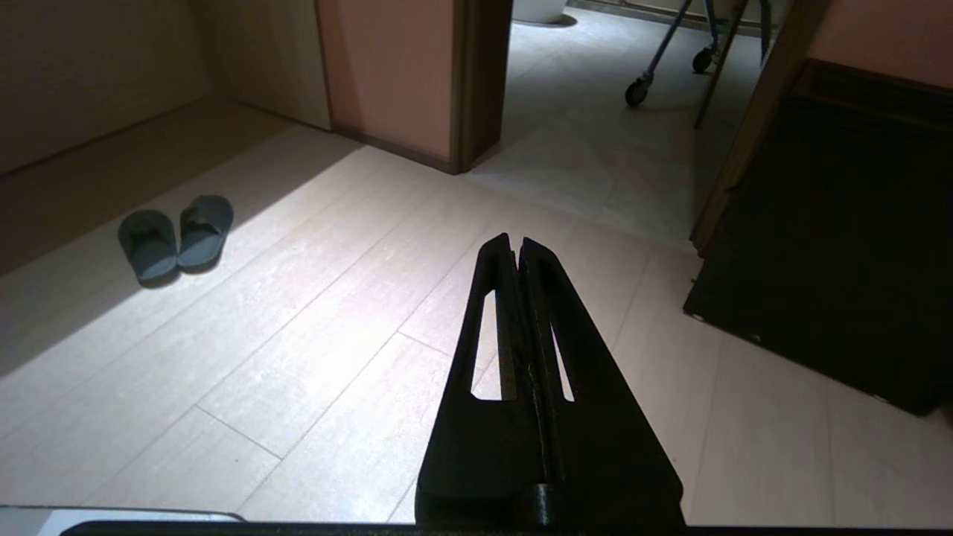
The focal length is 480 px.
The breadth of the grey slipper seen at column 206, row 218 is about 104 mm.
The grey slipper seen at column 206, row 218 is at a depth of 1144 mm.
